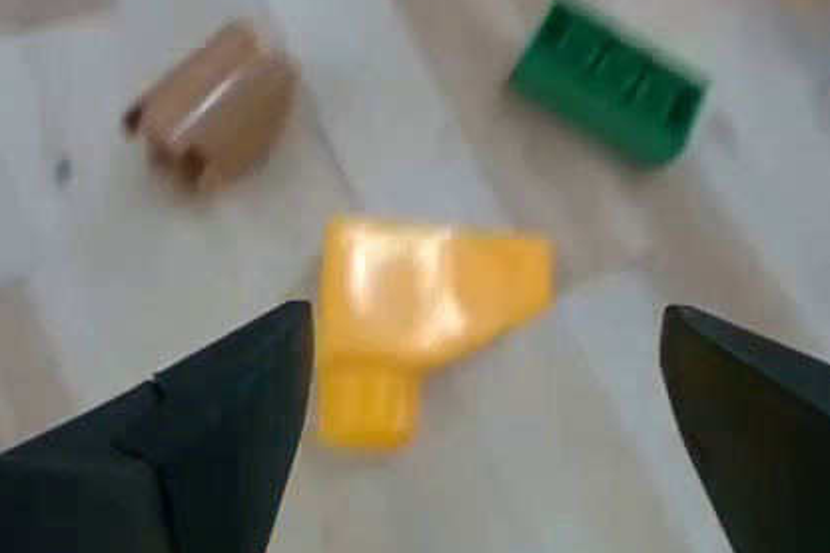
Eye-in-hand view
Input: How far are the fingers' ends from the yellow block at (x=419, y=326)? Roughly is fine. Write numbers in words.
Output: Six centimetres
